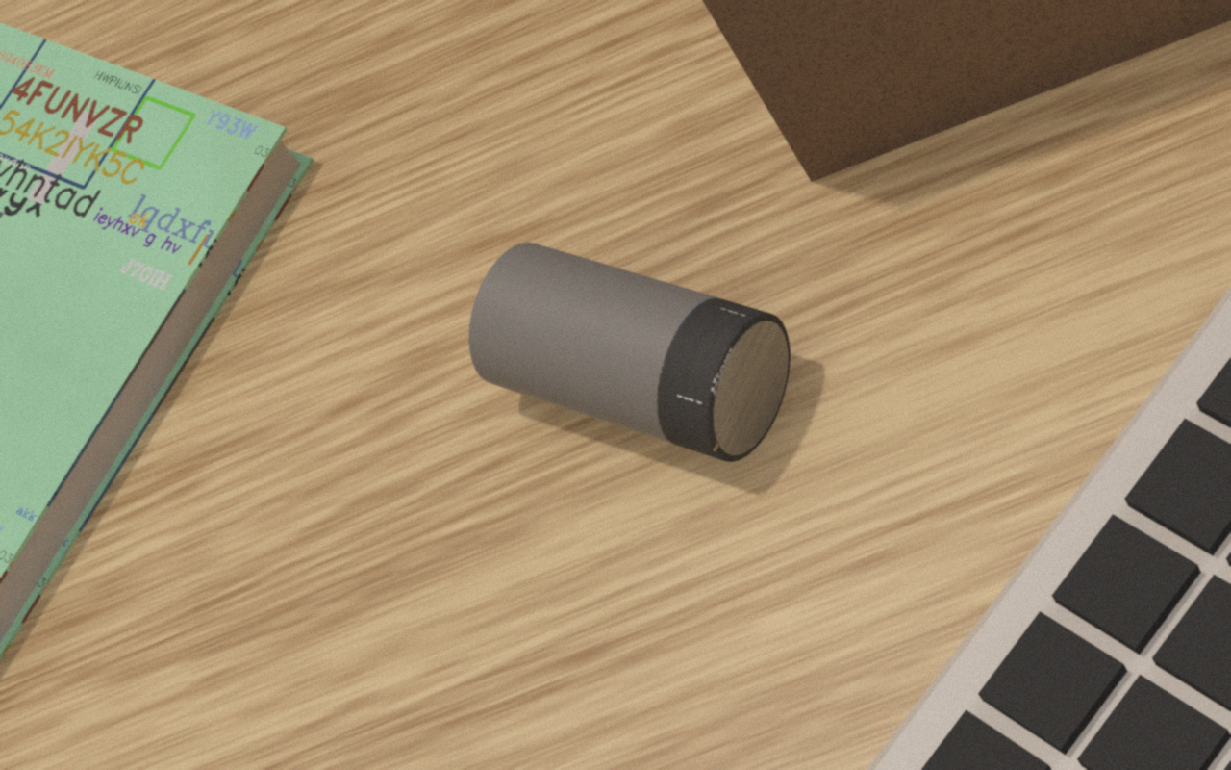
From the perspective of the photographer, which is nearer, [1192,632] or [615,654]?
[1192,632]

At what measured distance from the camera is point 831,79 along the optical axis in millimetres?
479

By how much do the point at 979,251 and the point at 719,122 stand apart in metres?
0.060

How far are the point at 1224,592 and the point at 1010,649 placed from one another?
3.4cm

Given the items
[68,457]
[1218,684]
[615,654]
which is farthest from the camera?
[68,457]

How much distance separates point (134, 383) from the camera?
52.8 cm

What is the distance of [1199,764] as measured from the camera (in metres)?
0.411

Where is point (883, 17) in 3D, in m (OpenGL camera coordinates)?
(0.044, 0.061, -0.467)

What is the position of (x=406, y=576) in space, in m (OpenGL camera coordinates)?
(-0.037, -0.034, -0.496)

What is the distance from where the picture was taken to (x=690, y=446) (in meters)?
0.472

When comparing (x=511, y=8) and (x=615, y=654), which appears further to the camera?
(x=511, y=8)

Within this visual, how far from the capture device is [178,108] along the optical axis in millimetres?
549

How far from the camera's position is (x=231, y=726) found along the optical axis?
496mm

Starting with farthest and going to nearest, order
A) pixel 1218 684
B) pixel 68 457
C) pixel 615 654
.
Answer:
pixel 68 457, pixel 615 654, pixel 1218 684

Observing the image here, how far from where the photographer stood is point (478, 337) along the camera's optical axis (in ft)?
1.595

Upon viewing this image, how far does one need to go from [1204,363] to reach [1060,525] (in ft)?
0.113

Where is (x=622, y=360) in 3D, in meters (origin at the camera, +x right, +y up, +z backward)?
(0.001, 0.004, -0.470)

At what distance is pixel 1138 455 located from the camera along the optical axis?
440 mm

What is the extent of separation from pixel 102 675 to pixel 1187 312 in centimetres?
20.3

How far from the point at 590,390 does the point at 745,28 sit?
2.60 inches

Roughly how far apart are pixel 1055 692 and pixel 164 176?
0.212 m

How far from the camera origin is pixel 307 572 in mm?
504
